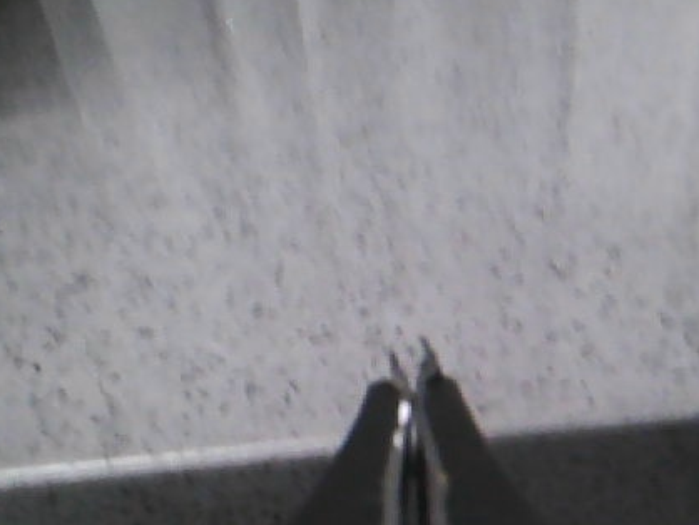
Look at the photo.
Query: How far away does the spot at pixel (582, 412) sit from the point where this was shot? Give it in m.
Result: 0.169 metres.
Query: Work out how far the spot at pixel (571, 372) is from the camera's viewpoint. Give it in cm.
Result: 17.9 centimetres.
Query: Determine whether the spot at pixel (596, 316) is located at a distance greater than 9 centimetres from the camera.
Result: Yep.
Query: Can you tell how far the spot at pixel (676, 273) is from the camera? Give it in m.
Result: 0.199 metres.
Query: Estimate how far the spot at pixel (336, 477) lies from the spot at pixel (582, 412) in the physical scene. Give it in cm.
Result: 9.5 centimetres.
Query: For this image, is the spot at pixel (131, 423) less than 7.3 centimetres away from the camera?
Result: Nope.
